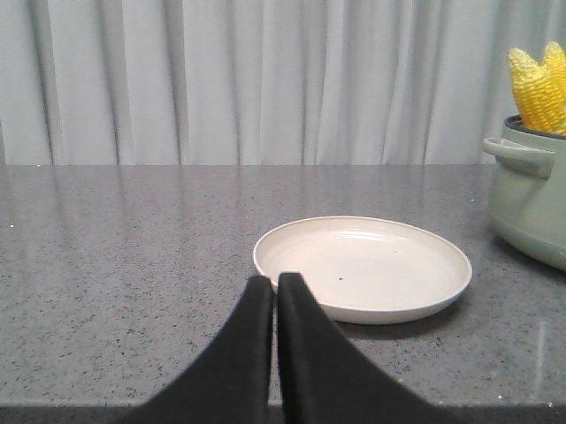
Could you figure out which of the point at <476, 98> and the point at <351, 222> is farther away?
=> the point at <476, 98>
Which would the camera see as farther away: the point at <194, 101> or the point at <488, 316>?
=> the point at <194, 101>
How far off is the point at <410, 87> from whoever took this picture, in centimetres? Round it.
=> around 82 cm
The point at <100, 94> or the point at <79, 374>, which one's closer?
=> the point at <79, 374>
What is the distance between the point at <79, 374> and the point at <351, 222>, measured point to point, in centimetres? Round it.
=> around 31 cm
